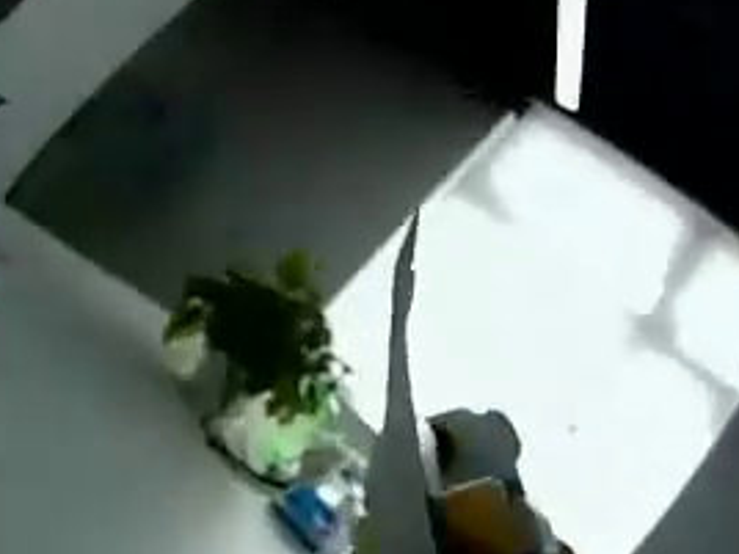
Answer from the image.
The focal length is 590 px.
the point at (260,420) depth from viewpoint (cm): 112
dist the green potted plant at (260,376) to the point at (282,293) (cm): 19
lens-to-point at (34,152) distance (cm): 267
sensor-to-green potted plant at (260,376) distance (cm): 112
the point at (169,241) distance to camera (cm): 300
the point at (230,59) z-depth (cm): 341
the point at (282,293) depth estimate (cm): 121
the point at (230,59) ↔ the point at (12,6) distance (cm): 151
